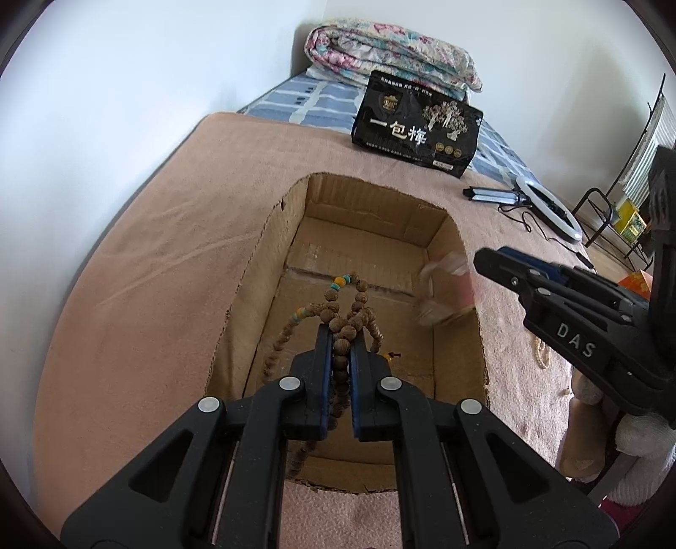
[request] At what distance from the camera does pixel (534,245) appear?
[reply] 395 mm
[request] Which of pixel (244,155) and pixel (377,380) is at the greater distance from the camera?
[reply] pixel (244,155)
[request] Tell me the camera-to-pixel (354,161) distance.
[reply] 416 mm
